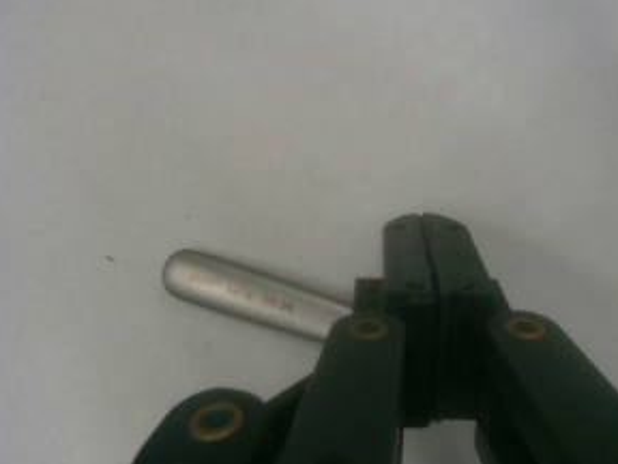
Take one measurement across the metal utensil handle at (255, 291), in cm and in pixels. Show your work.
True size ≈ 1.2 cm
Opposite edges: (247, 318), (261, 273)
Size in pixels = sqrt((261 - 247)^2 + (318 - 273)^2) = 47 px
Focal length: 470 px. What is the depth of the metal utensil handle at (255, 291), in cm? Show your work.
Depth = focal length * true size / size in pixels = 470 * 1.2 / 47 = 12.0 cm
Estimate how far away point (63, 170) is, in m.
0.136
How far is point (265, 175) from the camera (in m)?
0.123
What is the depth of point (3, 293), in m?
0.133
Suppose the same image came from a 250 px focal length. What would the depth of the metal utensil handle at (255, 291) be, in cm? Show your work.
Depth = focal length * true size / size in pixels = 250 * 1.2 / 47 = 6.4 cm
